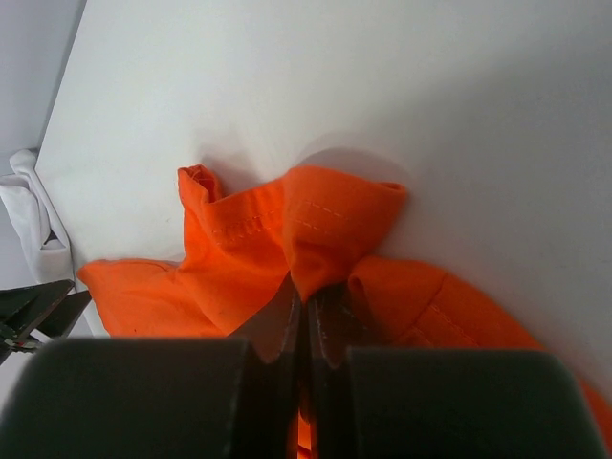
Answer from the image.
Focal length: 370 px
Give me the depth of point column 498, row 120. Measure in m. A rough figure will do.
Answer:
0.09
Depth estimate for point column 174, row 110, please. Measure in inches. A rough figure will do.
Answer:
8
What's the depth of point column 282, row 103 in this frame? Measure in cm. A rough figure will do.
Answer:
14
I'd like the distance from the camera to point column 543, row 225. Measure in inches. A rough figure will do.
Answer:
4
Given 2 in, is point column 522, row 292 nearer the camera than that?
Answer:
No.
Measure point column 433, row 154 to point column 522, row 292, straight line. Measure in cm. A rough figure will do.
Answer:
4
